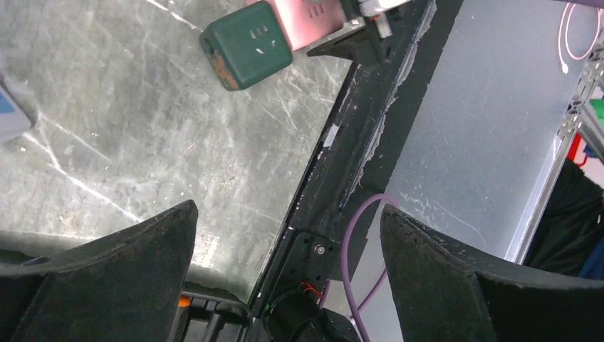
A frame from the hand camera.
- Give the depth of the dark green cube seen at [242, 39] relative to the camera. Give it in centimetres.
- Roughly 24.7 centimetres from the viewpoint.
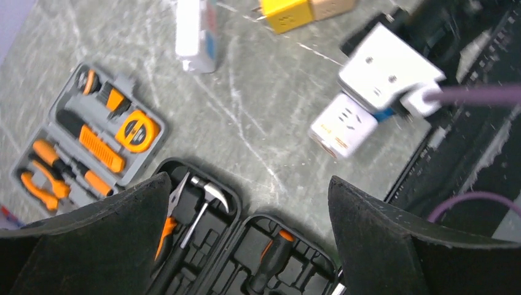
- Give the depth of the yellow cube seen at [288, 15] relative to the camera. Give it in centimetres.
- Roughly 35.4 centimetres from the viewpoint.
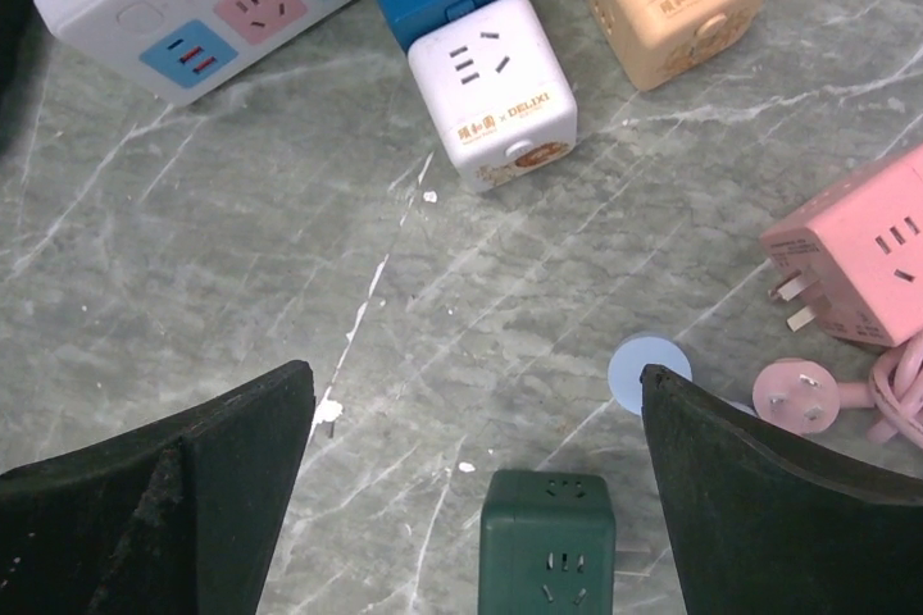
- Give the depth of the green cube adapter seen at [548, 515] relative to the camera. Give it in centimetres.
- Roughly 23.7 centimetres from the viewpoint.
